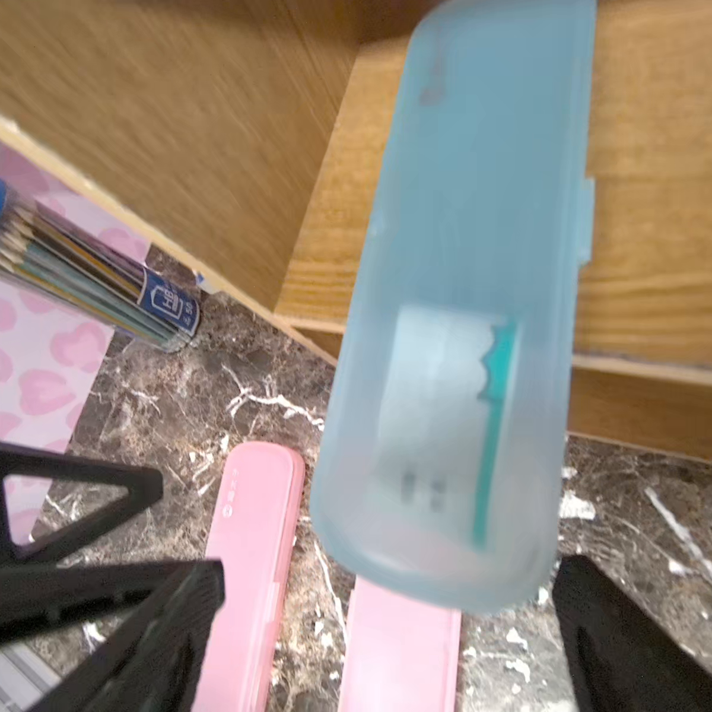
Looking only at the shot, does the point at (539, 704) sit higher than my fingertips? no
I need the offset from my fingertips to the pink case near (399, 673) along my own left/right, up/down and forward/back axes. right 1.4 centimetres, then down 20.6 centimetres, then forward 8.7 centimetres
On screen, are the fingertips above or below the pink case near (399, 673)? above
